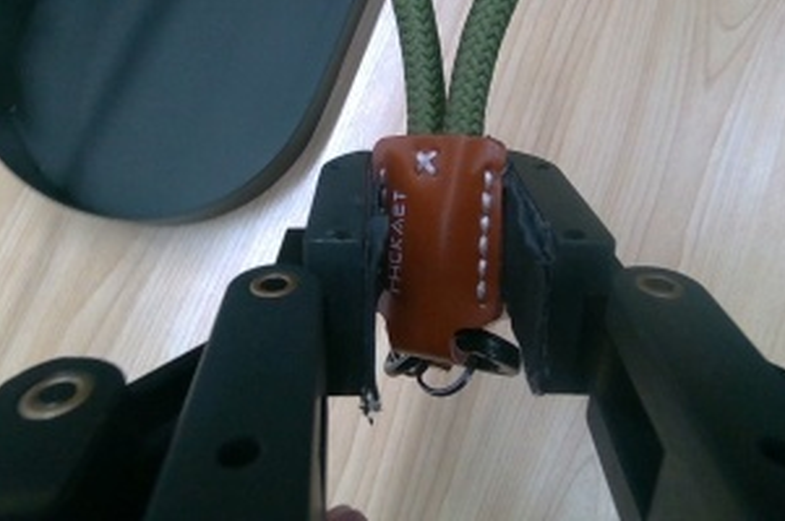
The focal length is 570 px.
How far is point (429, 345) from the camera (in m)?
0.095
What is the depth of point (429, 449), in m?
0.245
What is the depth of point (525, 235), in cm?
8.7
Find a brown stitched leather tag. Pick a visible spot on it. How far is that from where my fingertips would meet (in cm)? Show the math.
Where the fingertips would meet: pixel (424, 184), depth ≈ 10.8 cm
Brown stitched leather tag: pixel (439, 170), depth ≈ 9.5 cm
Forward = object depth − fingertip depth = 9.5 − 10.8 = -1.3 cm
Right of the fingertips ≈ 0.2 cm
Down from the fingertips ≈ -0.2 cm
Straight-line distance = √(forward² + right² + down²) = √((-1.3)² + 0.2² + (-0.2)²) = 1.3 cm
